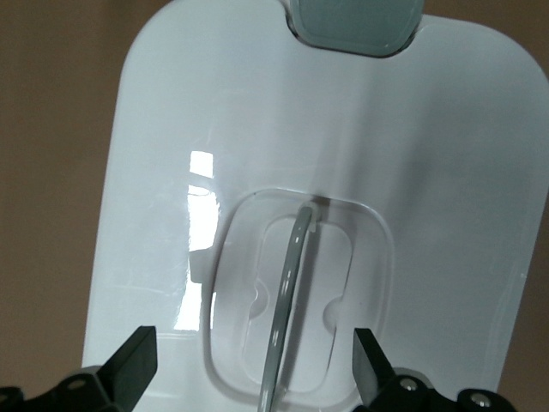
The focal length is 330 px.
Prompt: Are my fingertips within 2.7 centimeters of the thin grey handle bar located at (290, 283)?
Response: no

